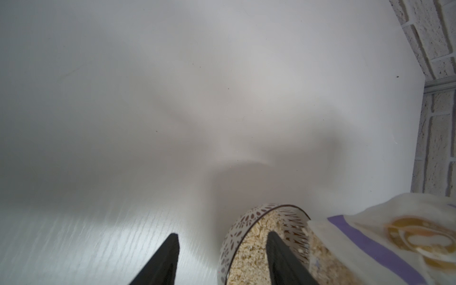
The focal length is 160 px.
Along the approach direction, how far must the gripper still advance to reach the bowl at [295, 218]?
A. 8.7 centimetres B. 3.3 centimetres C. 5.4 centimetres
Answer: C
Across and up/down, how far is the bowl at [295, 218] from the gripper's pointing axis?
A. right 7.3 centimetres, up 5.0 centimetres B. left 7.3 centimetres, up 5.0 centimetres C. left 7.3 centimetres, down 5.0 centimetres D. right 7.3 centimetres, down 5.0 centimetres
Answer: D
